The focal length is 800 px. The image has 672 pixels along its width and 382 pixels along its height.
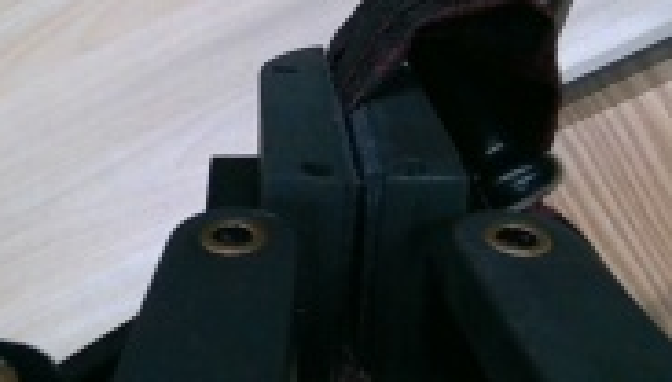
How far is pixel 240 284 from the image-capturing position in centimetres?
7.1

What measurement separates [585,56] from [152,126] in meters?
0.17

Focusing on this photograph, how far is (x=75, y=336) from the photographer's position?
11.68 inches

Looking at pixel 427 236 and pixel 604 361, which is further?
pixel 427 236

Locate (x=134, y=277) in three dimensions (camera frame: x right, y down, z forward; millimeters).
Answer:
(-76, 32, 300)

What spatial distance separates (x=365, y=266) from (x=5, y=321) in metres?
0.25

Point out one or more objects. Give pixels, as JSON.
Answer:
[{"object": "dark red strap", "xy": [460, 38]}]

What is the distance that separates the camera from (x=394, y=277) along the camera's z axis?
0.290 feet

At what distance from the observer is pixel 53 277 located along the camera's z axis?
0.30 m

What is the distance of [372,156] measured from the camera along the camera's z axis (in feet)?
0.29

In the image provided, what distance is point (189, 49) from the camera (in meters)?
0.32

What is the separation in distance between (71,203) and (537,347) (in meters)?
0.27

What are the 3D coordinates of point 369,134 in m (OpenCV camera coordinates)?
(0.004, -0.007, 0.094)

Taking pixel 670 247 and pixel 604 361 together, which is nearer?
pixel 604 361

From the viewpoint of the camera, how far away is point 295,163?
0.09 meters

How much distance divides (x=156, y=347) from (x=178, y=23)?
279 millimetres

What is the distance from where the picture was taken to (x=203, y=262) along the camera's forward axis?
74 mm
